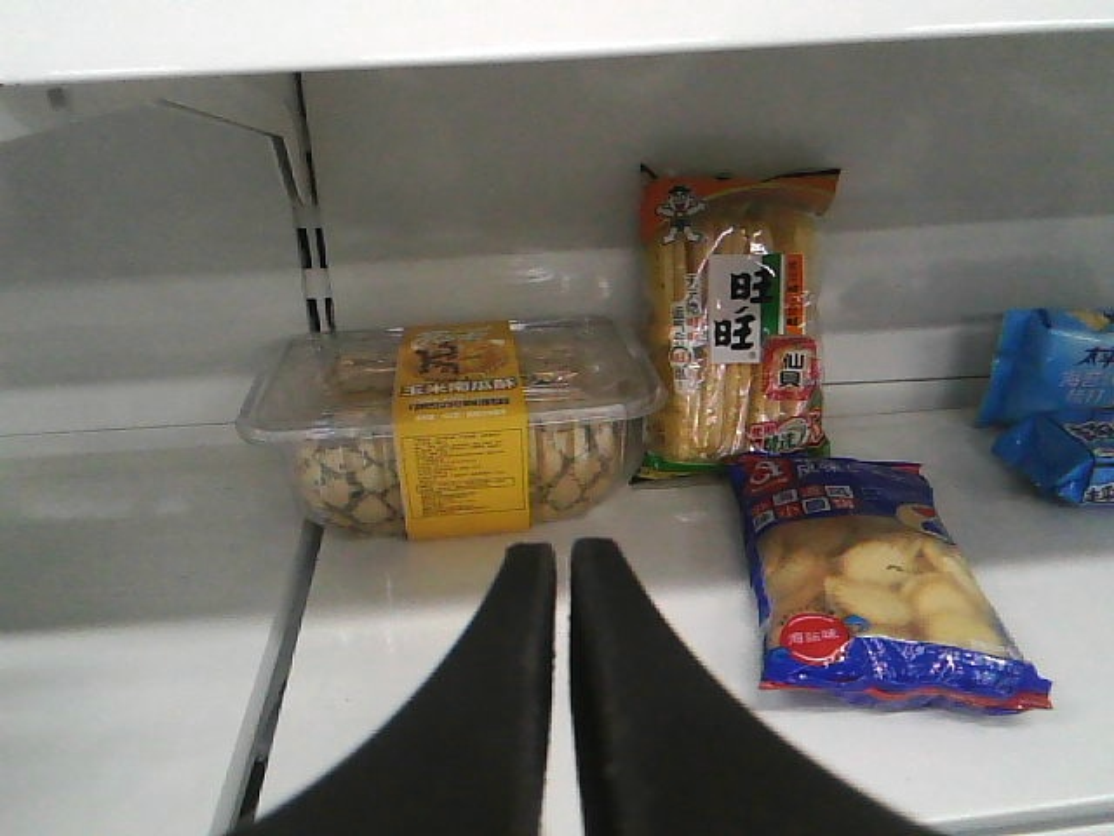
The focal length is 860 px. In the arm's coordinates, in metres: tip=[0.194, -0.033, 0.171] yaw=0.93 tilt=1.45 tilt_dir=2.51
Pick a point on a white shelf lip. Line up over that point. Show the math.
White shelf lip: pixel (60, 42)
Where the gripper would land: below the image
Error right in the image ≈ -0.110 m
Error up in the image ≈ 0.116 m
Image right, in the arm's axes = (cos(yaw), sin(yaw)) = (cos(0.93), sin(0.93)) = (0.598, 0.802)
Image up, in the arm's axes = (-sin(yaw), cos(yaw)) = (-0.802, 0.598)
Move = error right · image right + error up · image up = -0.110 · (0.598, 0.802) + 0.116 · (-0.802, 0.598) = (-0.159, -0.019) m
Target = tip + move = (0.194, -0.033) + (-0.159, -0.019) = (0.035, -0.052) m
Length of the move = √((-0.159)² + (-0.019)²) = 0.160 m
Already lined up (within 0.02 m)? 0.160 ≥ 0.02, so no
